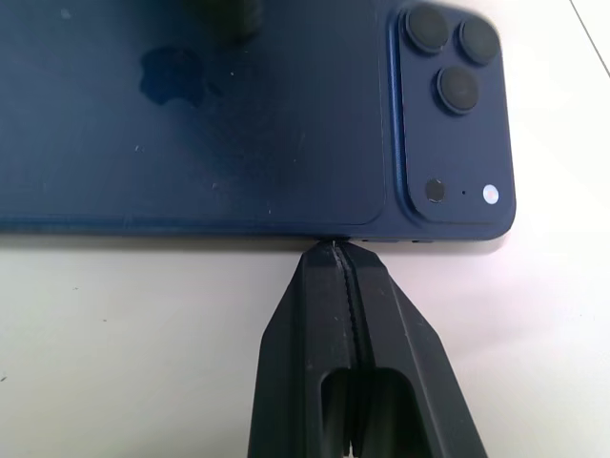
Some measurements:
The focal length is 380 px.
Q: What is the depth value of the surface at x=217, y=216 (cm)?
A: 8.4 cm.
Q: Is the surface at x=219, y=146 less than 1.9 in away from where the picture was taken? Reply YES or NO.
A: NO.
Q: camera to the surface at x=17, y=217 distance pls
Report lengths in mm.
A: 76 mm.
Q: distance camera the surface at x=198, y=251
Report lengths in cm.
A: 9.4 cm.
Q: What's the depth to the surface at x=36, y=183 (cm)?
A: 7.8 cm.
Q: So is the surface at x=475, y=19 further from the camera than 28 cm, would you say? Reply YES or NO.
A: NO.
